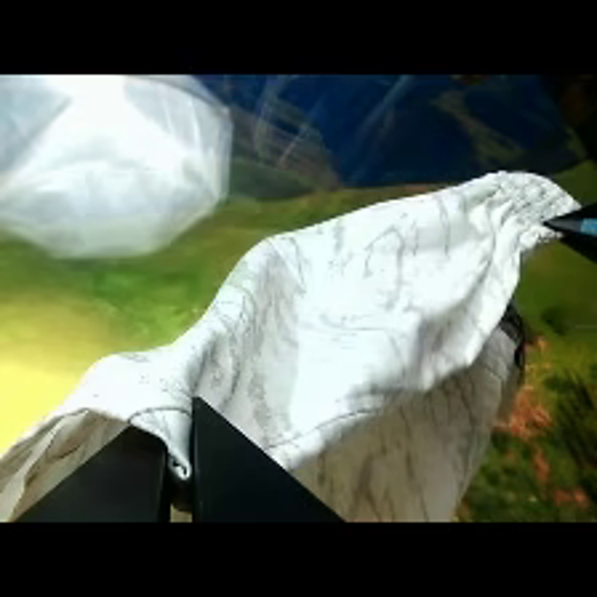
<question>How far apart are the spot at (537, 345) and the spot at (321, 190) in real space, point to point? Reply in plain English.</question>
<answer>~30.9 cm</answer>
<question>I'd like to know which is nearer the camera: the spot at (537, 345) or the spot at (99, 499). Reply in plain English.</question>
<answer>It's the spot at (99, 499).</answer>
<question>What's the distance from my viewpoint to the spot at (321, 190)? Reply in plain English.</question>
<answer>Around 65.4 cm.</answer>
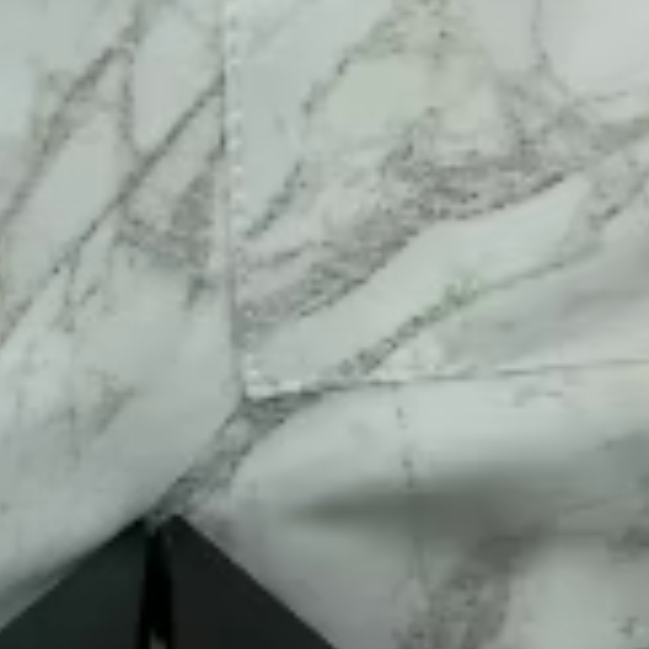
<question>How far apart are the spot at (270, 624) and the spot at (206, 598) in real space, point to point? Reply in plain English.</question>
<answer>~1.0 cm</answer>
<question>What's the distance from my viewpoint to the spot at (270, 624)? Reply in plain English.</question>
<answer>Around 12.8 cm.</answer>
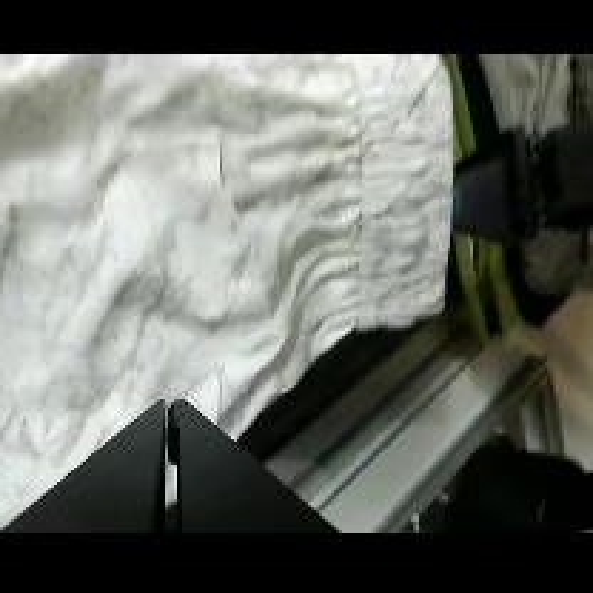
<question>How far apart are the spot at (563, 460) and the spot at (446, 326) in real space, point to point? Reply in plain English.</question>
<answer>~13.8 cm</answer>
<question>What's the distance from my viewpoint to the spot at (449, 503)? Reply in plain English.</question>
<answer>Around 53.7 cm.</answer>
